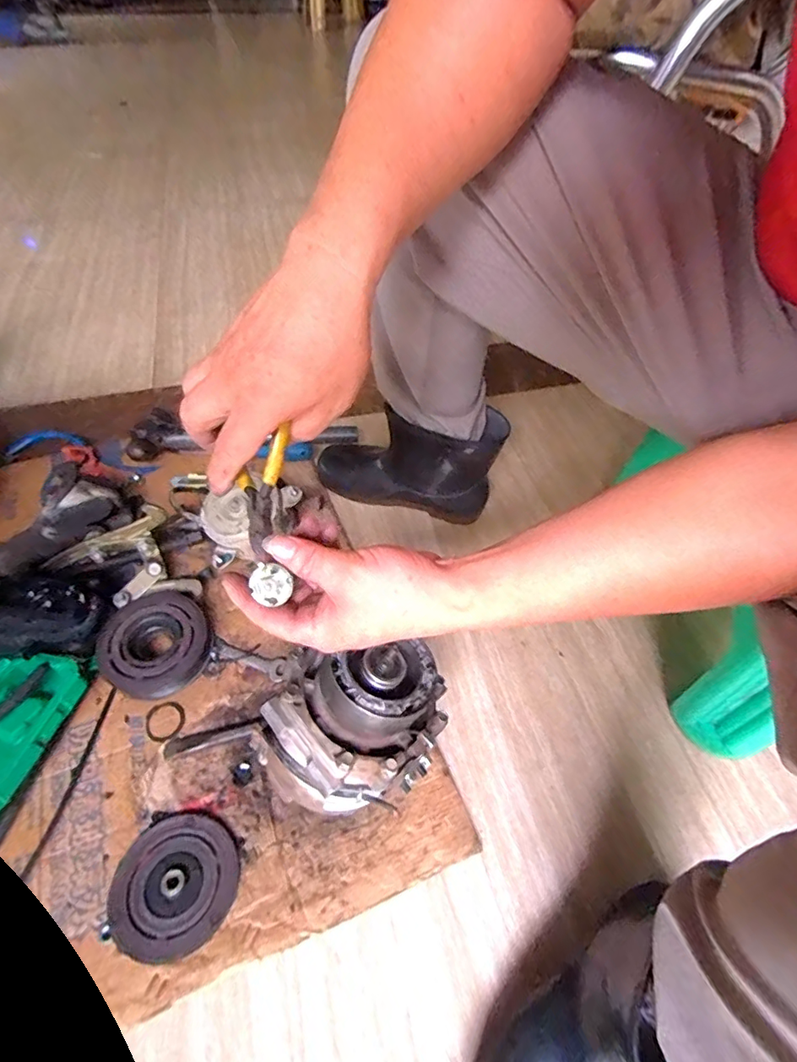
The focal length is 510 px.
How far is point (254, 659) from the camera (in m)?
0.567
